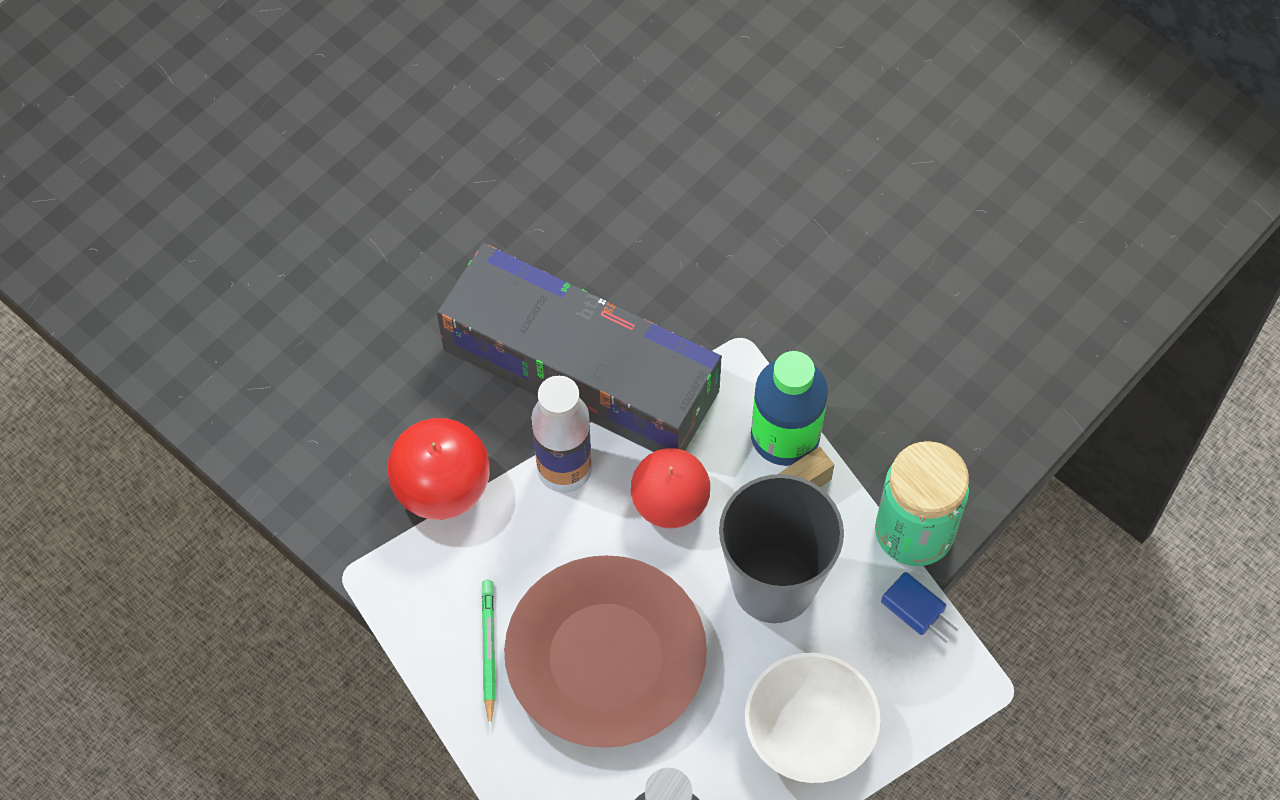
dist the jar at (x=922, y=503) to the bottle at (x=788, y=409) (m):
0.13
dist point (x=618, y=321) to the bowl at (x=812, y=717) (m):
0.34
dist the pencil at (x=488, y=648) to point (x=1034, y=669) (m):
1.07
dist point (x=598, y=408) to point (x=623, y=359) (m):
0.05
